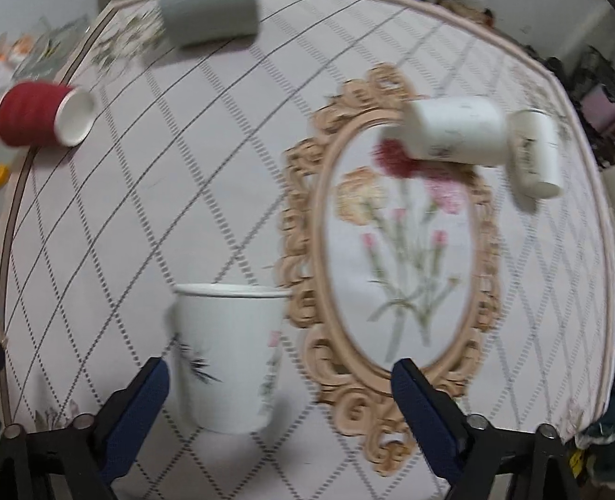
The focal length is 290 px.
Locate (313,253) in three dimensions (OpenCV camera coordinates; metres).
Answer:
(0.004, 0.003, 0.223)

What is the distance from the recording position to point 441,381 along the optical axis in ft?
0.699

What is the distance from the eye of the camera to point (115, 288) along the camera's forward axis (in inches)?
7.86

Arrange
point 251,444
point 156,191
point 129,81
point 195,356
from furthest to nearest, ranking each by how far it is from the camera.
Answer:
point 129,81
point 156,191
point 251,444
point 195,356

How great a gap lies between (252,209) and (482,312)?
0.227 metres

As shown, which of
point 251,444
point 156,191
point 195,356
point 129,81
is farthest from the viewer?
point 129,81

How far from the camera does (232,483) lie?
0.574ft

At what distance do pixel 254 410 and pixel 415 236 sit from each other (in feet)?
0.609

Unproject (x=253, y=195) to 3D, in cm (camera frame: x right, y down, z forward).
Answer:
(-4.3, -4.5, 22.8)

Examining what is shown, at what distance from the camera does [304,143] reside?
0.244 metres

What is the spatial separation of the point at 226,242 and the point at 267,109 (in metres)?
0.134

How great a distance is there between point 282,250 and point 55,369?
246 millimetres

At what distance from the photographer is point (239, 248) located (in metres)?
0.218

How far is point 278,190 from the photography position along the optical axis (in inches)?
9.12

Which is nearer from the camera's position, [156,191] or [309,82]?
[156,191]

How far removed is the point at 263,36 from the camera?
0.274 meters

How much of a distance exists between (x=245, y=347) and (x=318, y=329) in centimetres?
7.8

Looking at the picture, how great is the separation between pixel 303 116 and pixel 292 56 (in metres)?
0.093

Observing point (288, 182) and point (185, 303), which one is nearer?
point (185, 303)

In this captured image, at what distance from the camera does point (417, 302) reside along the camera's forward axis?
0.225 m

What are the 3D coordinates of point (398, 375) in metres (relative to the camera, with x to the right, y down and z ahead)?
(0.038, 0.049, 0.103)

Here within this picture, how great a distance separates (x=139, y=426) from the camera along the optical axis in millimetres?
71

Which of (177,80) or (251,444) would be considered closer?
(251,444)
